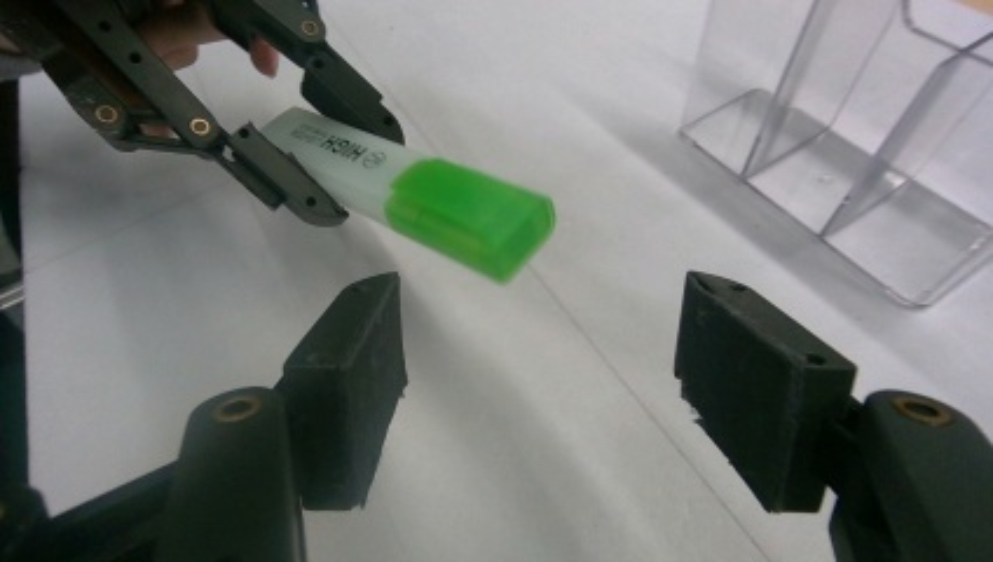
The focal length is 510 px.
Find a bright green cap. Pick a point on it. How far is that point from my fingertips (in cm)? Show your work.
Where the fingertips would meet: pixel (535, 310), depth ≈ 11.2 cm
Bright green cap: pixel (469, 218), depth ≈ 12.5 cm
Forward = object depth - fingertip depth = 12.5 - 11.2 = 1.3 cm
Right of the fingertips ≈ -1.5 cm
Down from the fingertips ≈ -2.2 cm
Distance = √(forward² + right² + down²) = √(1.3² + (-1.5)² + (-2.2)²) = 3.0 cm
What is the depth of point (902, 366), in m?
0.177
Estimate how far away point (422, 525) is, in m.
0.163
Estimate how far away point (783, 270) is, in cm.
20.3
